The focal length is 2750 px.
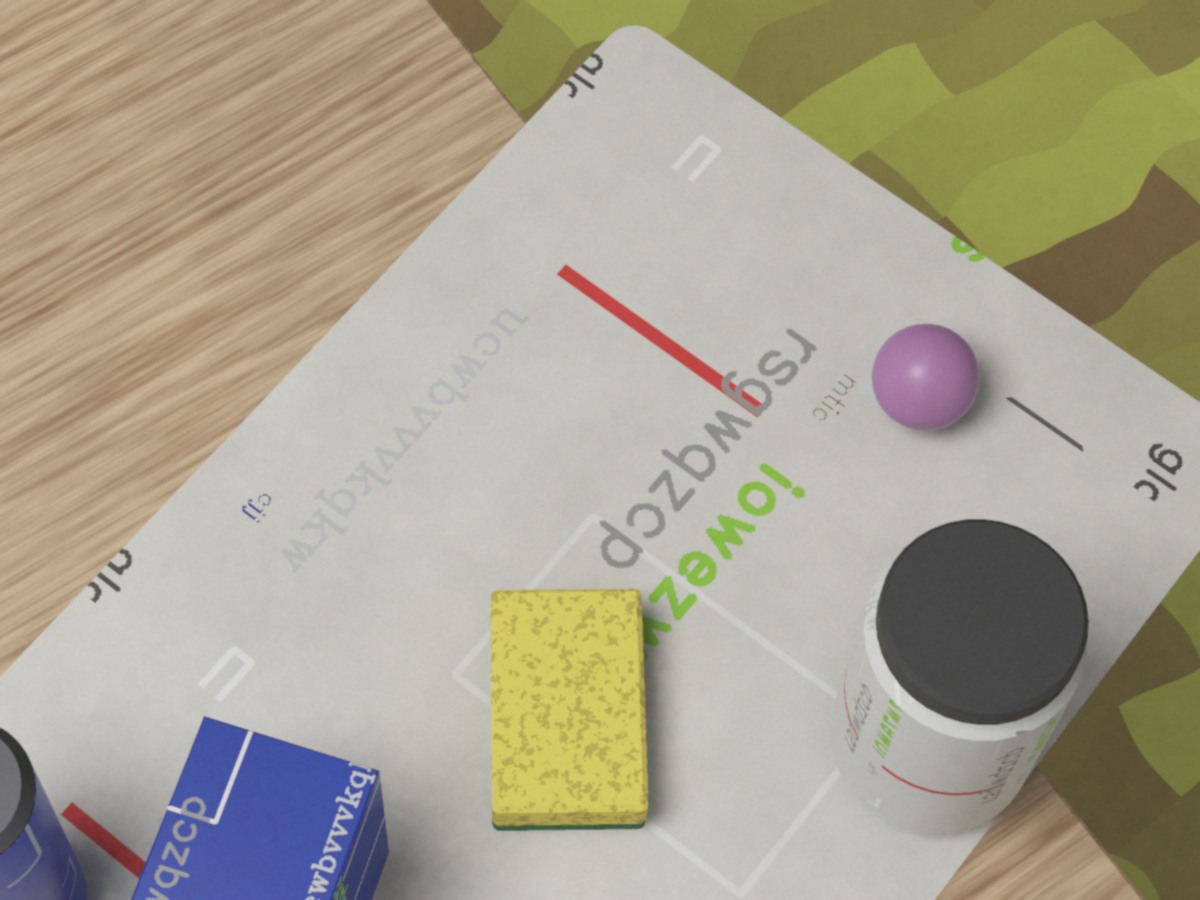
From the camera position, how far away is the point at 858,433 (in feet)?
3.637

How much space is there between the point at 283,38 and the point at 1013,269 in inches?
33.61

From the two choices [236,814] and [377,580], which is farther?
[377,580]

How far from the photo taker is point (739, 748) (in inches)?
41.34

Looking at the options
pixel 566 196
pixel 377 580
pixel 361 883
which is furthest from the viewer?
pixel 566 196

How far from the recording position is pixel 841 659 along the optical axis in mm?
1067

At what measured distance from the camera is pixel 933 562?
941mm

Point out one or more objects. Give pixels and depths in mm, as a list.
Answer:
- sponge (568, 710): 1028 mm
- ball (925, 377): 1075 mm

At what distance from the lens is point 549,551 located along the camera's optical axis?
3.550 feet

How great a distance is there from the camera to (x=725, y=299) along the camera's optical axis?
1.132m

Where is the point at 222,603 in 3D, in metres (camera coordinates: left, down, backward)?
(0.146, 0.060, -1.068)

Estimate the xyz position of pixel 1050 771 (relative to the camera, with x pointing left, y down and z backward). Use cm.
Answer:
(-28.9, 20.6, -176.4)

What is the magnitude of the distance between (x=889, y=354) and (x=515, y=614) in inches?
7.16

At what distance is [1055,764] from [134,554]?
0.853m

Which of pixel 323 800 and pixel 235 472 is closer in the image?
pixel 323 800

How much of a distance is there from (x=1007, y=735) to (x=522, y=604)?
0.204 m

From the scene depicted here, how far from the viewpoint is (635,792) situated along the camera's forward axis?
101.5cm

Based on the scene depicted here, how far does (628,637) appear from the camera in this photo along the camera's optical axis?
104.1cm
